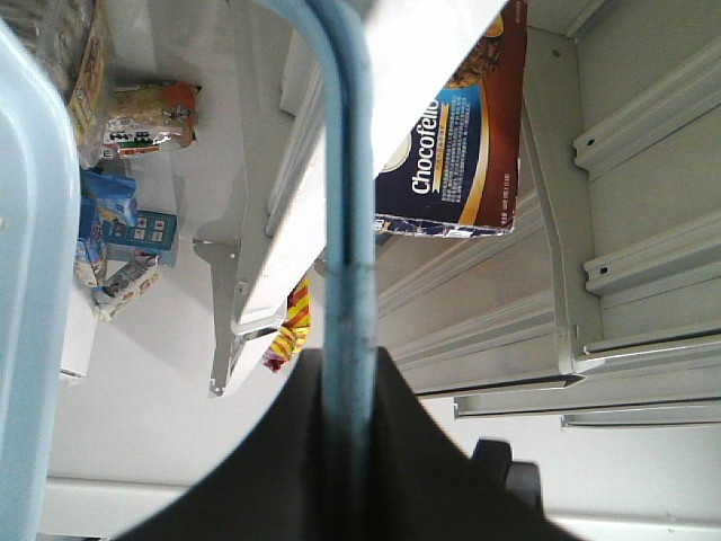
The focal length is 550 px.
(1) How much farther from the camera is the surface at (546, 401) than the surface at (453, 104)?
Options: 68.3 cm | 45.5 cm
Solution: 68.3 cm
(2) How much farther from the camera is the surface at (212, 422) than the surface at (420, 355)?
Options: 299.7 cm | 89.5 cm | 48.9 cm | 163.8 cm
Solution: 48.9 cm
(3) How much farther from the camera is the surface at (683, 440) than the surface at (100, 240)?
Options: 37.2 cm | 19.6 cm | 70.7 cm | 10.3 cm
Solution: 70.7 cm
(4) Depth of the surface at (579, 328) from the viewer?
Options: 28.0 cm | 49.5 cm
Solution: 49.5 cm
